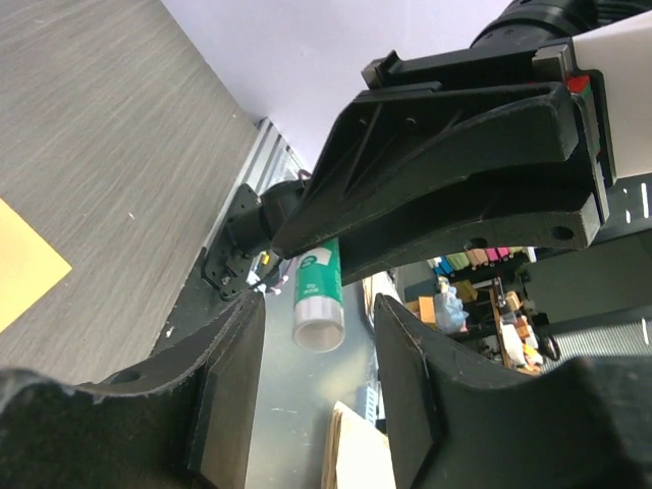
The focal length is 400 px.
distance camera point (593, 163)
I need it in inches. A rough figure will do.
About 5 inches.
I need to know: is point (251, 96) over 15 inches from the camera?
Yes.
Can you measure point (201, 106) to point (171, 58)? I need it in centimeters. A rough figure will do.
About 8 centimeters.
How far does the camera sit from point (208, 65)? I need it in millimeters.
About 670 millimeters.
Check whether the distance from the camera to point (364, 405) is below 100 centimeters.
Yes.
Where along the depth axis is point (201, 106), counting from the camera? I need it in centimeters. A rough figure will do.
About 62 centimeters.
